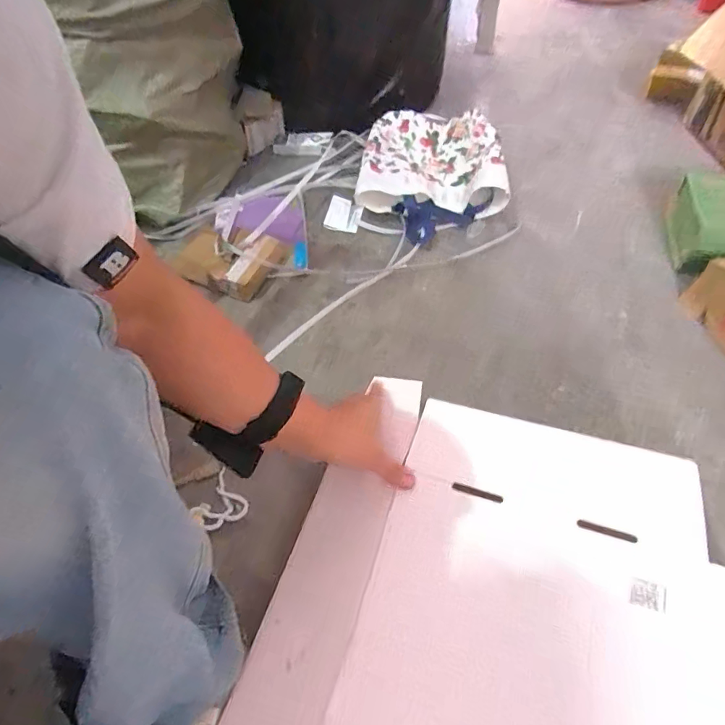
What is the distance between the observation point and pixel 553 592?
434 mm

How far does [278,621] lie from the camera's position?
46.6cm

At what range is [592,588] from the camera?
42.7cm

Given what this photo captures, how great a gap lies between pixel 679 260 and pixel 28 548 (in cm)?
91.0

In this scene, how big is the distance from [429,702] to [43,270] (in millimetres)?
440

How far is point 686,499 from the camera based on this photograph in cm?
44.6

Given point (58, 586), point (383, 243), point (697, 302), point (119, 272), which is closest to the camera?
point (58, 586)

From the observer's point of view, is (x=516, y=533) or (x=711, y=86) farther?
(x=711, y=86)

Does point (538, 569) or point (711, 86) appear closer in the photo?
point (538, 569)

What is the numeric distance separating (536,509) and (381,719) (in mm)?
224

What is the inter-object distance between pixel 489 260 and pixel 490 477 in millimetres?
465

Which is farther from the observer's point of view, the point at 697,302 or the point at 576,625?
the point at 697,302

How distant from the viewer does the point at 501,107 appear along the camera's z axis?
123.6 centimetres

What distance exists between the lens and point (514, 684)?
0.415m

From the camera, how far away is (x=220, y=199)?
951 millimetres

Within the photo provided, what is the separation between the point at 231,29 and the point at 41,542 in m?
1.051

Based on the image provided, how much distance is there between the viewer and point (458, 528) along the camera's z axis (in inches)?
18.70

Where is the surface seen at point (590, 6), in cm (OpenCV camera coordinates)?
(81.6, -128.3, 156.3)

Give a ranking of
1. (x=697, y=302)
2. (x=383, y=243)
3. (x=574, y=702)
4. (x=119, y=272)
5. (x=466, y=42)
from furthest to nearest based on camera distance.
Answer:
(x=466, y=42)
(x=383, y=243)
(x=697, y=302)
(x=574, y=702)
(x=119, y=272)

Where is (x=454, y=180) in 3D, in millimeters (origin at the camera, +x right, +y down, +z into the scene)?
(195, -390, 953)

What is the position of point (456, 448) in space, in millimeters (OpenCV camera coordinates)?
(101, 89, 506)

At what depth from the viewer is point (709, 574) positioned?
0.414 m

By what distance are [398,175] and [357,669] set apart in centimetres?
82.4
